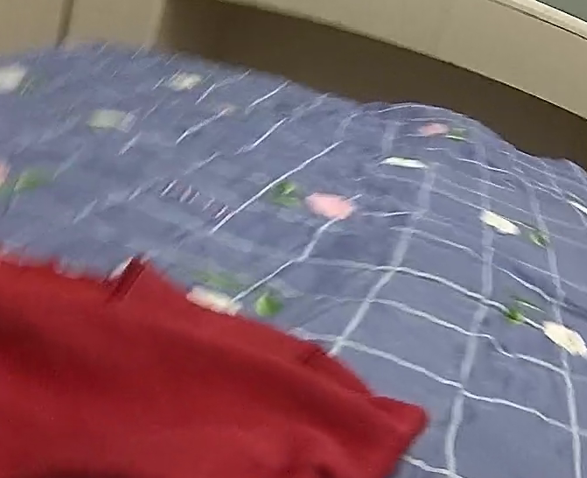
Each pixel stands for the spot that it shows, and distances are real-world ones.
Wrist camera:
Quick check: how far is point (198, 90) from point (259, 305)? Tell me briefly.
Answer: 24 inches
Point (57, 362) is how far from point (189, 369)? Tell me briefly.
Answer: ~2 inches
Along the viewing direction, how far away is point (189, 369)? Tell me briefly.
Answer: Roughly 10 inches.
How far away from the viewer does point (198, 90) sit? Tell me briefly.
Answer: 37 inches.
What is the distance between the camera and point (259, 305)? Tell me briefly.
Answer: Maybe 15 inches.
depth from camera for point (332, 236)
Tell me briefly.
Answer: Depth: 21 inches.
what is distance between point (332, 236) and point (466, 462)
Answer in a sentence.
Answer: They're about 11 inches apart.
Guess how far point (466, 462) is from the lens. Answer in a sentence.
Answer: The camera is 11 inches from point (466, 462).
